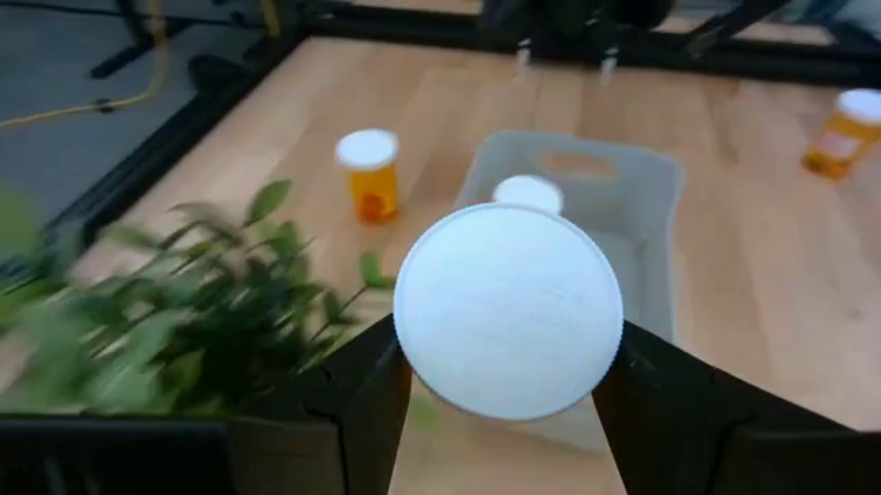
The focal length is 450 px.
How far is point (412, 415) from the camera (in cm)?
24.9
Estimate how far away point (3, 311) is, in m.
0.130
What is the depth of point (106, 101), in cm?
176.2
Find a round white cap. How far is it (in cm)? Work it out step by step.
Location: (510, 316)
Endpoints: (483, 414), (534, 210)
Apparent size = sqrt((534 - 483)^2 + (414 - 210)^2) = 210 px
Actual size ≈ 3.3 cm
Depth = focal length * actual size / apparent size = 450 * 3.3 / 210 = 7.1 cm
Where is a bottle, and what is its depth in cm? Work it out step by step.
Location: (368, 146)
Endpoints: (366, 129), (366, 222)
Apparent size = 222 - 129 = 93 px
Actual size ≈ 7.3 cm
Depth = focal length * actual size / apparent size = 450 * 7.3 / 93 = 35.3 cm
